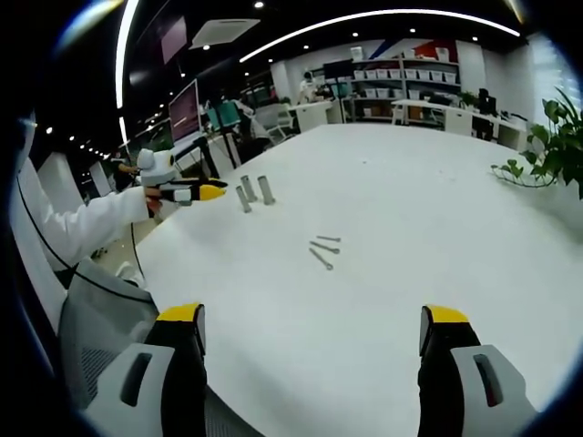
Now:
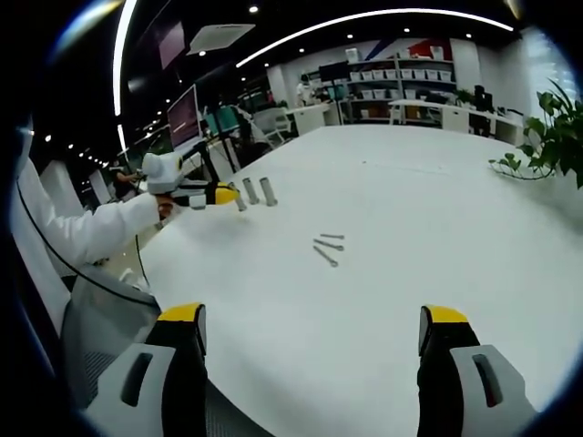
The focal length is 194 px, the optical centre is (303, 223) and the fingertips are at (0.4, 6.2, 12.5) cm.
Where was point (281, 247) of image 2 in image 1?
[278, 247]
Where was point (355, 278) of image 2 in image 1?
[351, 281]
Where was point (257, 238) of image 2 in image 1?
[254, 236]
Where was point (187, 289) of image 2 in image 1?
[183, 286]
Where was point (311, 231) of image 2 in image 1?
[308, 232]
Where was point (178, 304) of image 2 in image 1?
[177, 304]
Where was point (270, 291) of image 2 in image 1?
[264, 293]
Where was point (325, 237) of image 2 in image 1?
[322, 239]
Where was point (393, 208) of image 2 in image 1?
[392, 211]
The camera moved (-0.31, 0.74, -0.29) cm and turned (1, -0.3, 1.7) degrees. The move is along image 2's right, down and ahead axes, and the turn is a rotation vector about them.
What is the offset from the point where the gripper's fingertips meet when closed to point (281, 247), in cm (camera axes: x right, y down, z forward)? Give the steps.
Same point in image 1: (278, 247)
Lens distortion: small
Corrected for the turn = (278, 247) rotated by (-1, 0.3, -1.7) degrees = (280, 251)
Shift in y = 251 - 247 = 4 px, too small to triangulate
Depth ≈ 31.5 cm
Right of the camera = (x - centre x) * depth / focal length = (281 - 303) * 31.5 / 194 = -3.6 cm
Down from the camera = (y - centre y) * depth / focal length = (247 - 223) * 31.5 / 194 = 3.9 cm
Offset = (right, down, depth) - fingertips = (-3.6, 3.9, 31.5) - (0.4, 6.2, 12.5) = (-4.0, -2.3, 19.0) cm
Would the fingertips close on that exact spot? no
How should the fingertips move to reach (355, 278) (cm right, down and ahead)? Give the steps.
Same point in image 1: (351, 281)
Lens distortion: small
Corrected for the turn = (351, 281) rotated by (-1, 0.3, -1.7) degrees = (354, 283)
Shift in y = 283 - 278 = 5 px, too small to triangulate
Depth ≈ 23.3 cm
Right of the camera ≈ 6.7 cm
Down from the camera ≈ 6.9 cm
Offset = (right, down, depth) - fingertips = (6.7, 6.9, 23.3) - (0.4, 6.2, 12.5) = (6.3, 0.7, 10.8) cm
Would the fingertips close on that exact spot? no
